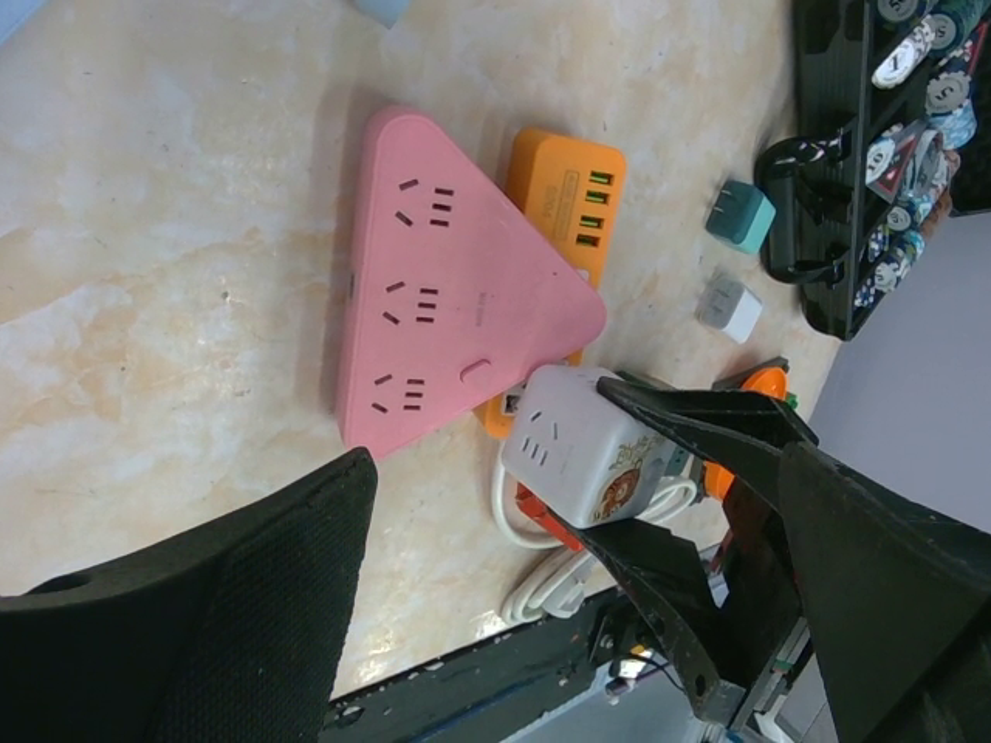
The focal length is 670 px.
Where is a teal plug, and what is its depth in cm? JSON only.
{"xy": [740, 217], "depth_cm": 47.7}
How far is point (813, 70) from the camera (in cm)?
46.8
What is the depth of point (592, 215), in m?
0.334
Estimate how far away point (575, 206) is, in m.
0.328
